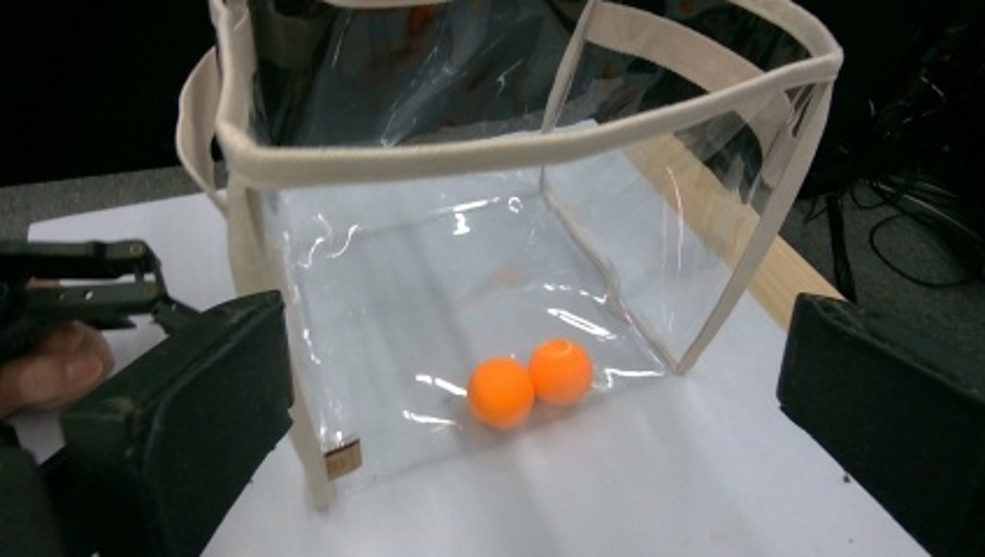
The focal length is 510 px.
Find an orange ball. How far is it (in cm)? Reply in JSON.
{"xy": [500, 386], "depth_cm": 28.8}
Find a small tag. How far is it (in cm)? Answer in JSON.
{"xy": [342, 458], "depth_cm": 23.9}
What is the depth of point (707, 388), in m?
0.339
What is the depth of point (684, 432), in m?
0.317
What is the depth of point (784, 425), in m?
0.326
